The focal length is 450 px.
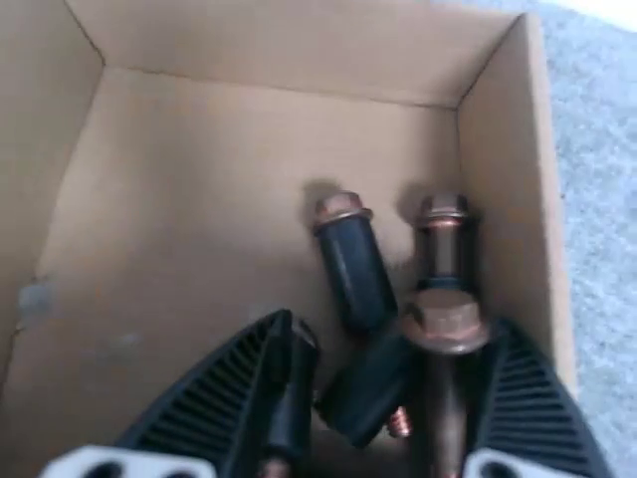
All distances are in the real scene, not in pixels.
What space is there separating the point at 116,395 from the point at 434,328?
0.320 ft

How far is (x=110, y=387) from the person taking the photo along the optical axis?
0.137 m

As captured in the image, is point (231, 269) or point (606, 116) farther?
point (606, 116)

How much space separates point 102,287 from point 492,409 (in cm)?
12.2

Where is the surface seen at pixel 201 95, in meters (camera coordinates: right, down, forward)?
(-0.049, -0.055, 0.171)

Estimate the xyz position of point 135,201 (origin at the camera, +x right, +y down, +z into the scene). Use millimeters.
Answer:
(-67, -13, 156)

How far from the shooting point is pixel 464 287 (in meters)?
0.136

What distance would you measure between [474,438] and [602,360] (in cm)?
9.9

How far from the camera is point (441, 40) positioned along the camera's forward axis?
0.148 metres

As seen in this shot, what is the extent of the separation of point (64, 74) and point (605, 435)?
0.708 ft

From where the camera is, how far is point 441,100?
0.582 ft

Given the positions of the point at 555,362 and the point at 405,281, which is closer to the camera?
the point at 555,362

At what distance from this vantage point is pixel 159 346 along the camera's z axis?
142 mm

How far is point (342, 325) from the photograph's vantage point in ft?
0.488

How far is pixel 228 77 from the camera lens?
6.73 inches

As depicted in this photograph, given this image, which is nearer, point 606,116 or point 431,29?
point 431,29

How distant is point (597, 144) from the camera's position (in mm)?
184

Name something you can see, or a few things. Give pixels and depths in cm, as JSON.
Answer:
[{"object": "box", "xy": [179, 199], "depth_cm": 15.7}, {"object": "bolts", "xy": [442, 249], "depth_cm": 14.1}]
